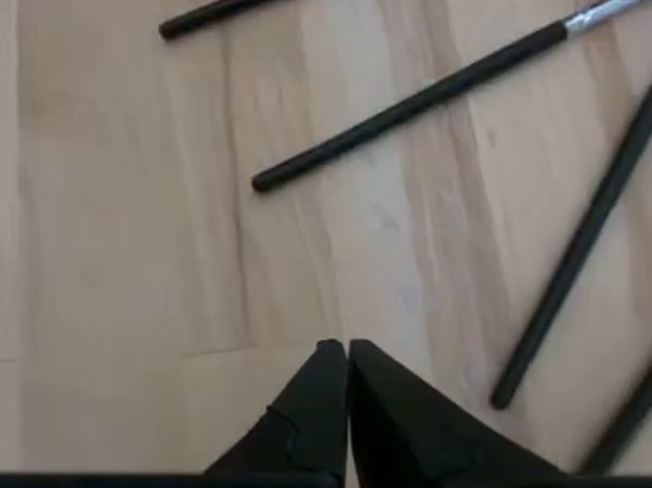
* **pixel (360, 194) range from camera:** 167 mm.
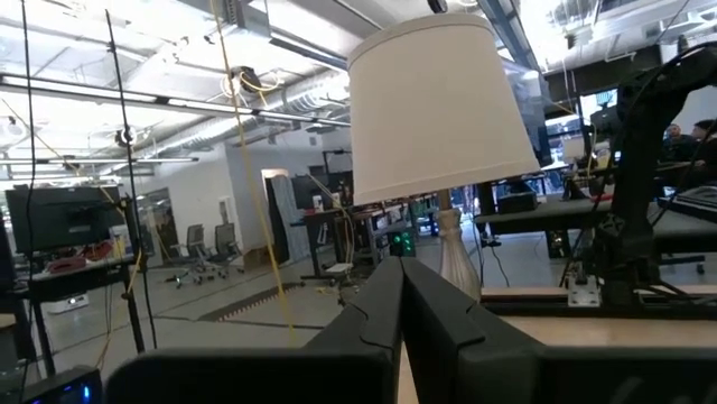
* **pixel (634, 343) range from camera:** 537 mm.
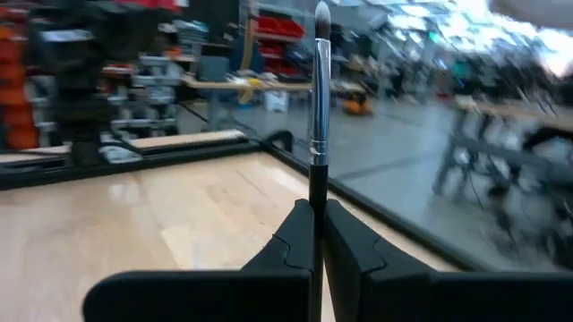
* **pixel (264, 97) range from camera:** 4571 mm.
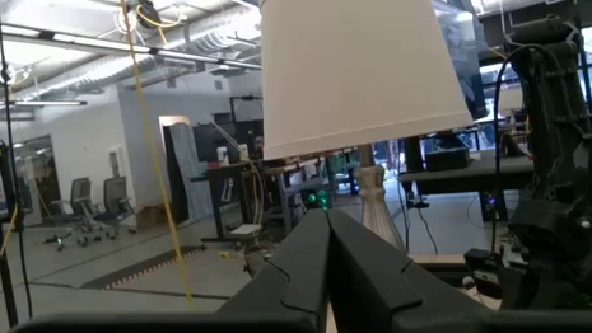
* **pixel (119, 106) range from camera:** 5770 mm.
